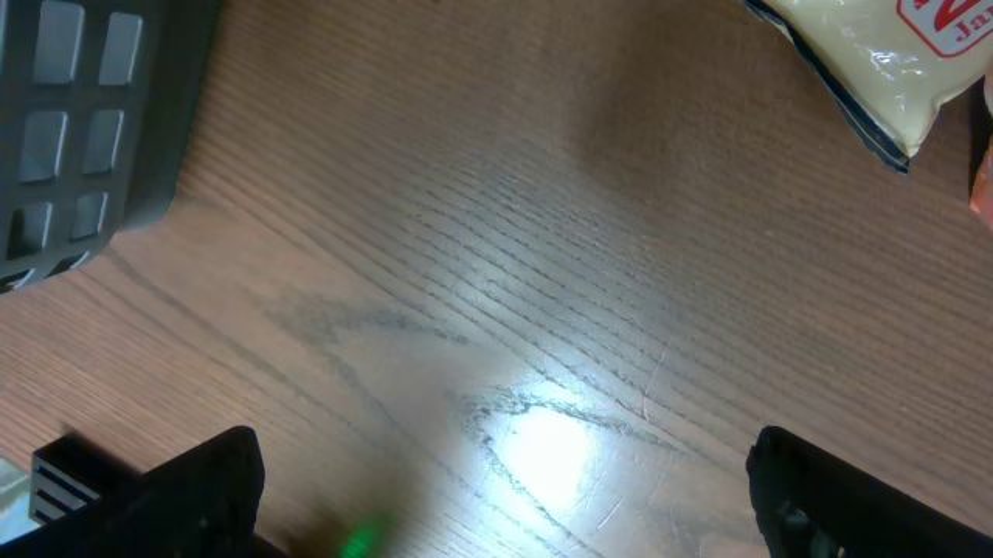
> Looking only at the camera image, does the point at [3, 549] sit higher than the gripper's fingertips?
no
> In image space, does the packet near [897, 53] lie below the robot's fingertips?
no
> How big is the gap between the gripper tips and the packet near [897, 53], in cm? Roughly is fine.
15 cm
